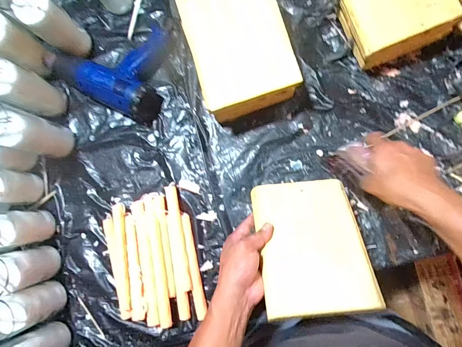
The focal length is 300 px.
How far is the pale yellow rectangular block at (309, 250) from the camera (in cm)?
45.5
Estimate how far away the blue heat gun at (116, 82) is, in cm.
60.0
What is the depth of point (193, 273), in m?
0.555
